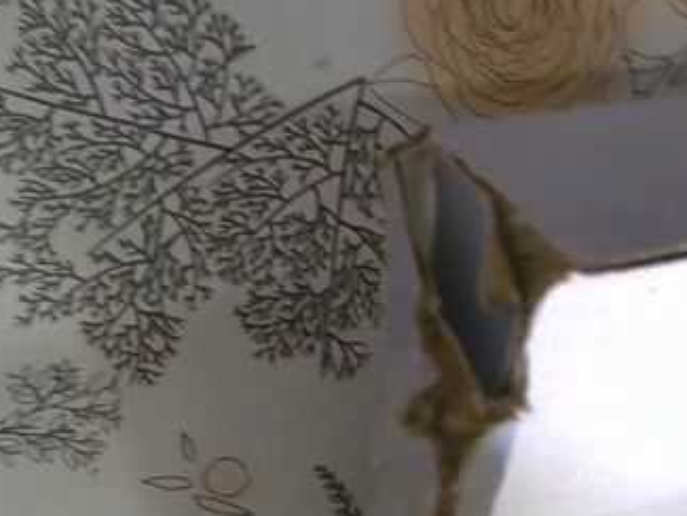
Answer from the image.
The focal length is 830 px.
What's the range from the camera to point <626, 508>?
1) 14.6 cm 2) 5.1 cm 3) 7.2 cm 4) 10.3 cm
1
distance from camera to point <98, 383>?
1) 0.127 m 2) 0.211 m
1
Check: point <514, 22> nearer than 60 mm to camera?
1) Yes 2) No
2
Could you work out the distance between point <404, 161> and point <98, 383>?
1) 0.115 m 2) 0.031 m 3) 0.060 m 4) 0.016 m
3
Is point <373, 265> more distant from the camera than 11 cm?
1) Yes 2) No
1
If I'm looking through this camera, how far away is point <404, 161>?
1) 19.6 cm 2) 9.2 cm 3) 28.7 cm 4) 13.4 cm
4
